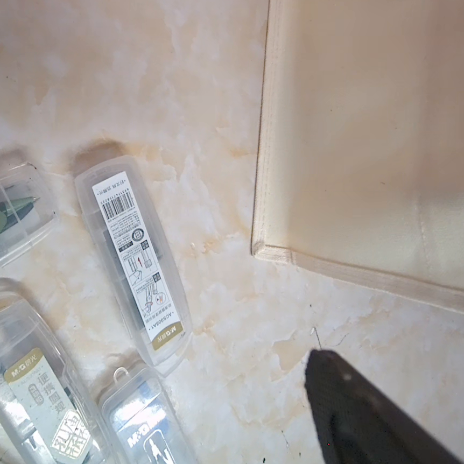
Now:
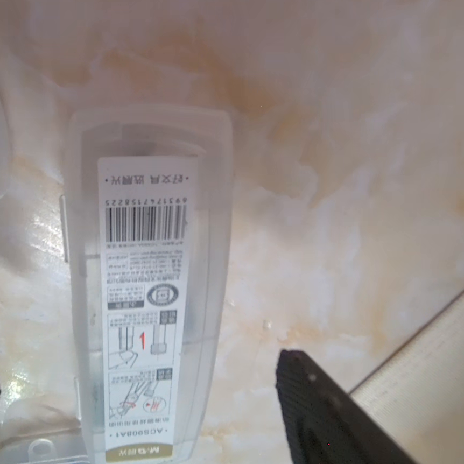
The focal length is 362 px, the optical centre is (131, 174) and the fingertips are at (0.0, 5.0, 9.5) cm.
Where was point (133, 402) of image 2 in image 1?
[151, 301]
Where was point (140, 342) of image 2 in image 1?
[139, 263]
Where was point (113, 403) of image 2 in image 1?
[142, 306]
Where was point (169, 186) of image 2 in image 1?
[120, 186]
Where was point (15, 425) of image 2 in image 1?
[100, 378]
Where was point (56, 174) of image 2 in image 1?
[73, 212]
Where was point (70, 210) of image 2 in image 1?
[88, 218]
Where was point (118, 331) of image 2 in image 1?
[128, 262]
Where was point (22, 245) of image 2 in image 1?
[71, 255]
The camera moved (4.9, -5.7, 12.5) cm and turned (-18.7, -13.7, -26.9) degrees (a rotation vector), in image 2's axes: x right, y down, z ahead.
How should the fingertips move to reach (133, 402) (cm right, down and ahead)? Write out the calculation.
Match in image 1: (151, 301)
Lens distortion: small
With the camera's turn undone = (151, 301) rotated by (18.7, 13.7, 26.9) degrees = (202, 198)
Disparity in y = 198 - 402 = -204 px
Pixels from centre = 198 - 174 = 24 px
Depth = (focal length · move down - pixels from centre · move ahead) / disparity = (362 · (-5.7) - 24 · 12.5) / (-204) = (-2063.4 - 300) / (-204) = -2363.4 / (-204) = 11.6 cm
Right of the camera ≈ 0.1 cm
Down from the camera ≈ 6.9 cm
Offset = (right, down, depth) - fingertips = (0.1, 6.9, 11.6) - (0.0, 5.0, 9.5) = (0.1, 1.9, 2.1) cm
Would closing now pinch that exact spot? no
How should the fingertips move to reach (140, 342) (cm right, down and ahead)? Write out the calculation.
Match in image 1: (139, 263)
Lens distortion: small
With the camera's turn undone = (139, 263) rotated by (18.7, 13.7, 26.9) degrees = (210, 162)
Disparity in y = 162 - 342 = -180 px
Pixels from centre = 162 - 174 = -12 px
Depth = (focal length · move down - pixels from centre · move ahead) / disparity = (362 · (-5.7) - (-12) · 12.5) / (-180) = (-2063.4 - (-150)) / (-180) = -1913.4 / (-180) = 10.6 cm
Right of the camera ≈ 0.3 cm
Down from the camera ≈ 4.6 cm
Offset = (right, down, depth) - fingertips = (0.3, 4.6, 10.6) - (0.0, 5.0, 9.5) = (0.3, -0.4, 1.1) cm
Would closing now pinch that exact spot? maybe
